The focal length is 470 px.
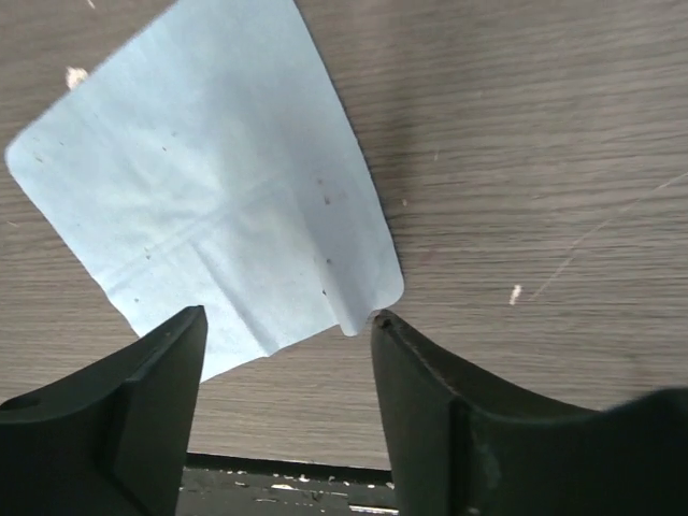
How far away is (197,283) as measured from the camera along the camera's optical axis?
0.642 ft

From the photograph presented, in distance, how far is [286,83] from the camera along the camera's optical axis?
0.159 m

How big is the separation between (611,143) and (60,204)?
20.9cm

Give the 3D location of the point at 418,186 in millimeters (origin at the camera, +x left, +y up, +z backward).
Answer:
(-26, 25, -168)

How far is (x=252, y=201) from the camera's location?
17.7cm

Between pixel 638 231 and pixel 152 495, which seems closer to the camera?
pixel 152 495

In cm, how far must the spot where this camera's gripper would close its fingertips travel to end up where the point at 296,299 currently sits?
4.5

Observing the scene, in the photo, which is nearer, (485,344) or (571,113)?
(571,113)

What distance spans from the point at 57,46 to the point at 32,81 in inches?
0.73

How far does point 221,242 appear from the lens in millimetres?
186

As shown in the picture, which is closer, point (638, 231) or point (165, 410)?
point (165, 410)

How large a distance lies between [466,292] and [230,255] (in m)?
0.094

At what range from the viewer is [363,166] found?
6.57 inches

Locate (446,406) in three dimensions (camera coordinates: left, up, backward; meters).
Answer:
(-0.017, -0.025, -0.078)

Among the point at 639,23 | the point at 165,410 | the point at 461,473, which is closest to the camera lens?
the point at 461,473

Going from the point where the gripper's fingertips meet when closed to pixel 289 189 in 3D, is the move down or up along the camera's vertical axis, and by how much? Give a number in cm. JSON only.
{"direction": "up", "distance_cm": 4.5}

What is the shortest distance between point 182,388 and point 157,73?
114mm

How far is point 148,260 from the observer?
0.195m

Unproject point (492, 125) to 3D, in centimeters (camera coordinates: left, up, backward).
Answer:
(-4.8, 4.3, -15.6)

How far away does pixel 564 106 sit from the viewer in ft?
0.498

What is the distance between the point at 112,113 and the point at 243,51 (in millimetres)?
58

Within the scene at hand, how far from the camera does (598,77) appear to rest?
148 mm

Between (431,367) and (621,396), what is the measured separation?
0.134 m

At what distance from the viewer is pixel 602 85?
148 millimetres

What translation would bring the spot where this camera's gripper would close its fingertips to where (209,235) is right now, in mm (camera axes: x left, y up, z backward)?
(36, 29, -38)

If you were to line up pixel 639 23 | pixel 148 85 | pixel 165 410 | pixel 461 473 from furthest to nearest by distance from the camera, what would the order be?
pixel 148 85 > pixel 639 23 > pixel 165 410 > pixel 461 473

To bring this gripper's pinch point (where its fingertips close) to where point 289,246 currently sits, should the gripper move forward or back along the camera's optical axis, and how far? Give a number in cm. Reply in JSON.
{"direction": "forward", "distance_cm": 3.5}
